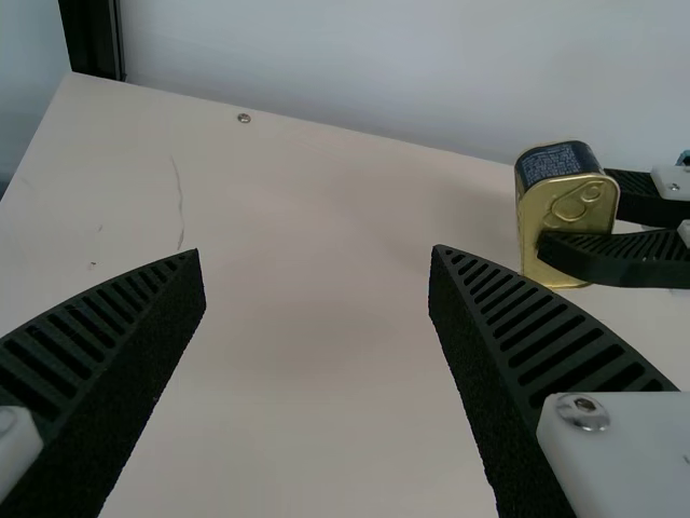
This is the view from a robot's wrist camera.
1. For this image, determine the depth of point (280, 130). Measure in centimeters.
46 centimeters.
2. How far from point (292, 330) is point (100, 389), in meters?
0.24 meters.
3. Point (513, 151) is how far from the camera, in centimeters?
60 centimeters.
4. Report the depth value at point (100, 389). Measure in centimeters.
8 centimeters.
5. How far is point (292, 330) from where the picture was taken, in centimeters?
32 centimeters.
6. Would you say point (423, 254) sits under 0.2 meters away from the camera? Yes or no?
No.
